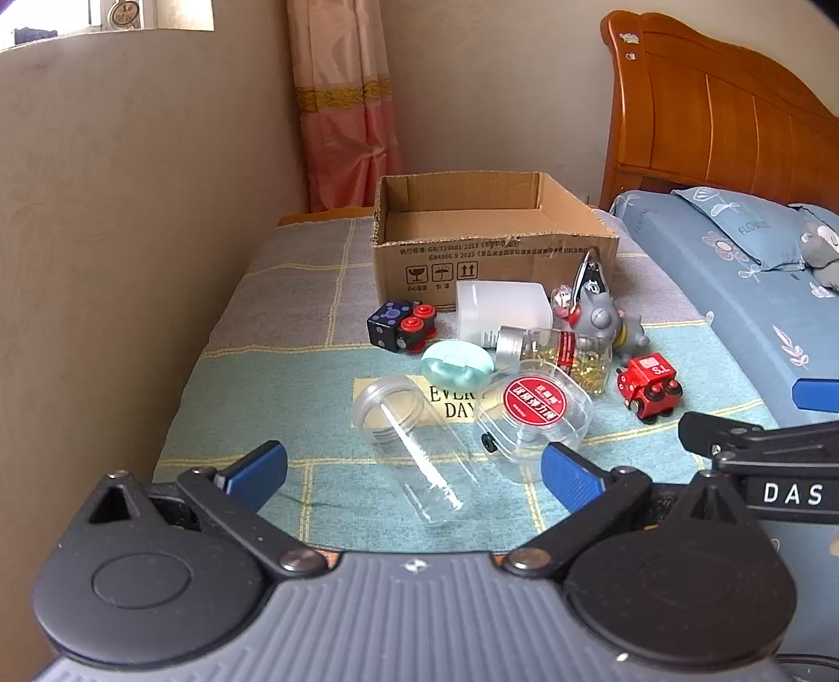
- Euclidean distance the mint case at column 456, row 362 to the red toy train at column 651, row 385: 16.0 centimeters
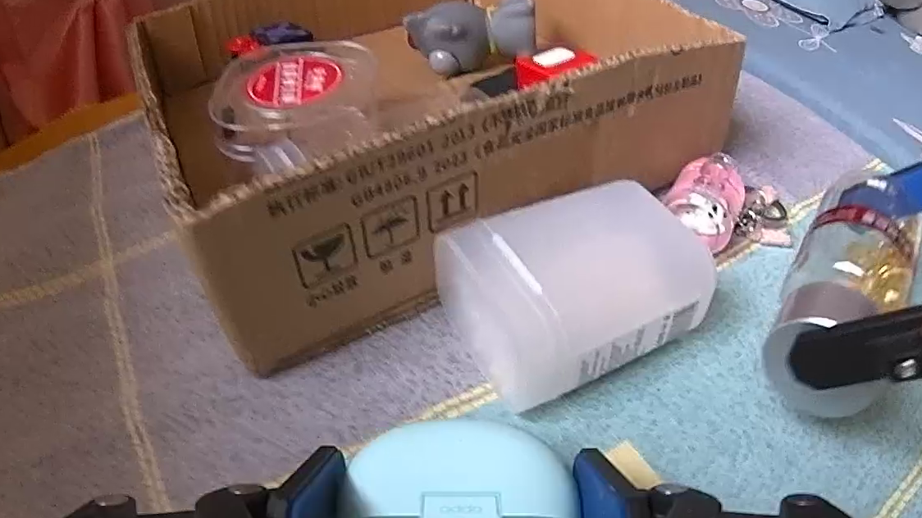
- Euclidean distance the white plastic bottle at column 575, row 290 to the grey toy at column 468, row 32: 18.9 centimeters
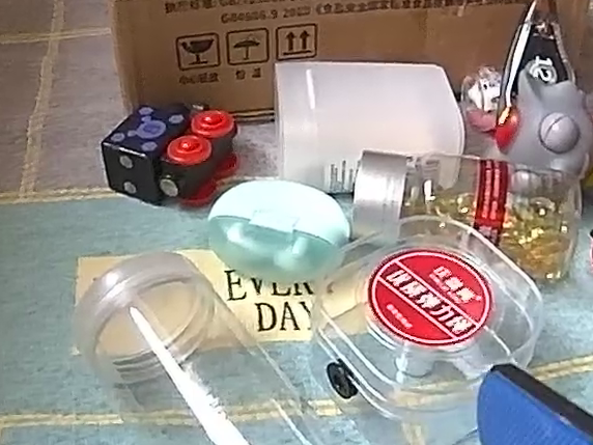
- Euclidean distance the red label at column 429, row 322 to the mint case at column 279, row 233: 8.0 centimeters
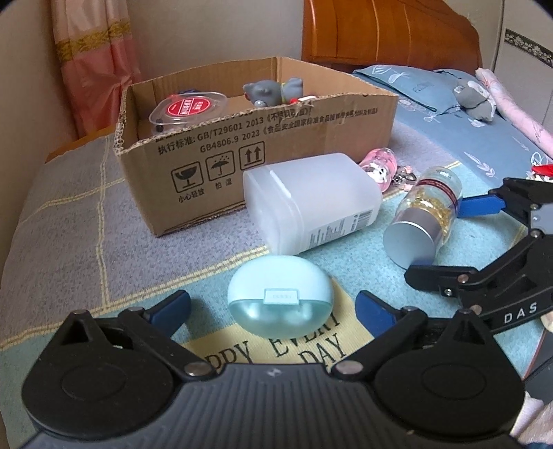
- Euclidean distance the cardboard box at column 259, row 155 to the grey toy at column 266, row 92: 14.2 centimeters
